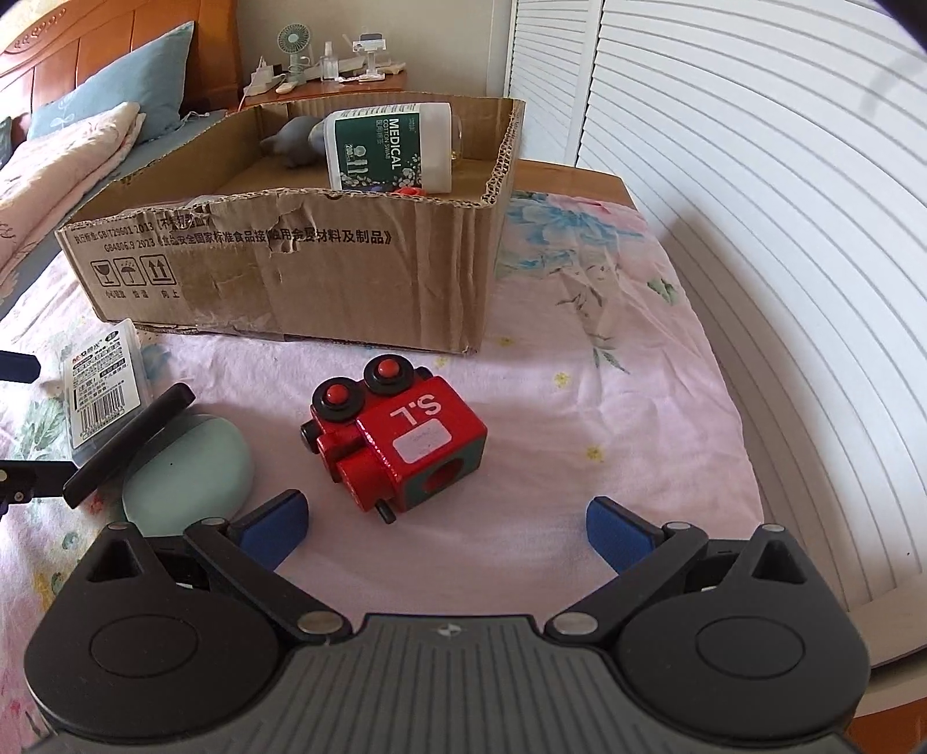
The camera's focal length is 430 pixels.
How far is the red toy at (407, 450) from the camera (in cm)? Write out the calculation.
True size ≈ 4.9 cm
Endpoints: (354, 380), (438, 491)
Apparent size = √((438 − 354)² + (491 − 380)²) = 139 px
Distance = focal length × true size / apparent size = 430 × 4.9 / 139 = 15.2 cm
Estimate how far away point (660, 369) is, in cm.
19.3
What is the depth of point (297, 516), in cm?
12.5
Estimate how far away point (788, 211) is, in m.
0.240
